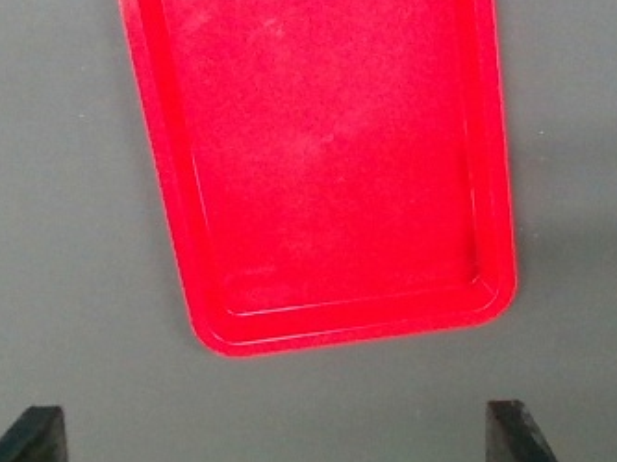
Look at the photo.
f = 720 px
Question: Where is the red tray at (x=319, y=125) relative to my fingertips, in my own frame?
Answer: Relative to the jaws and in their own frame, the red tray at (x=319, y=125) is 0.2 inches to the right, 2.7 inches up and 16.2 inches forward.

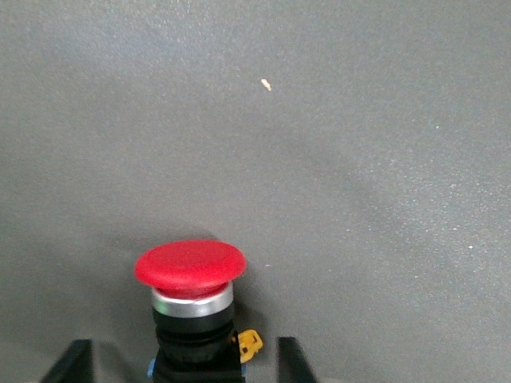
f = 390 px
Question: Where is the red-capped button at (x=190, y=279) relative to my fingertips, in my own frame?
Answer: Relative to the jaws and in their own frame, the red-capped button at (x=190, y=279) is 0.1 inches to the right, 1.9 inches up and 1.3 inches back.

